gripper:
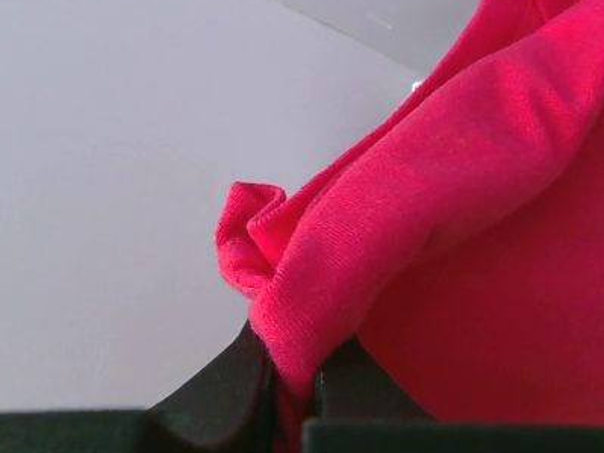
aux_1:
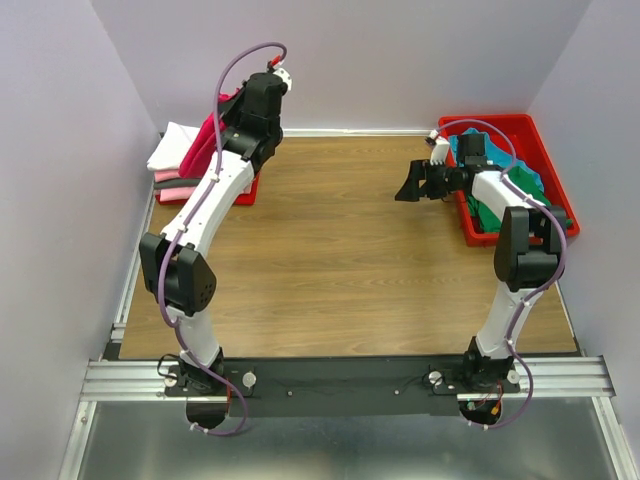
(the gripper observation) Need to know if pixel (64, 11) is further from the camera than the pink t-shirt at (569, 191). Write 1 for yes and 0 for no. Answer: 1
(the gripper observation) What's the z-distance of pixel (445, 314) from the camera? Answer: 14.2 centimeters.
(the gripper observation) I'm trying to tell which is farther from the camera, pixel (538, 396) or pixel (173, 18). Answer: Pixel (173, 18).
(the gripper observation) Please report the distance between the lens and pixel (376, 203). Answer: 11.1 centimeters.
